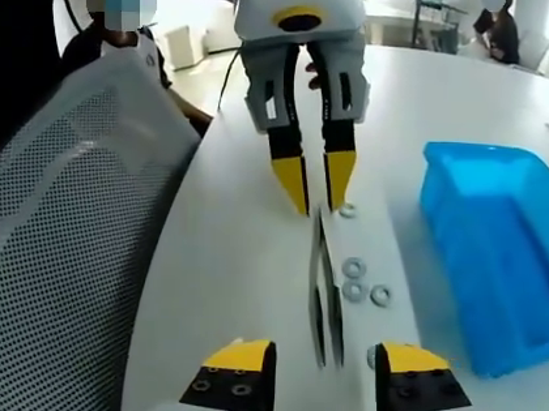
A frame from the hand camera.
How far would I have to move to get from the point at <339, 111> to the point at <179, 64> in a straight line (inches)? They're about 166.3 inches apart.
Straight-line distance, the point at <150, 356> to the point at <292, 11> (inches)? Roughly 8.3 inches in a straight line.
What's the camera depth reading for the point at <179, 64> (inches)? Estimated at 140.3 inches.
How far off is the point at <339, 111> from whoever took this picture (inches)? It's roughly 6.9 inches from the lens.
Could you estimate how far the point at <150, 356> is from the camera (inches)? The camera is 5.7 inches from the point at <150, 356>.
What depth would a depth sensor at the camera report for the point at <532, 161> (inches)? Roughly 6.3 inches.
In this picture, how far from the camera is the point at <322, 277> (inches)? Around 6.8 inches.
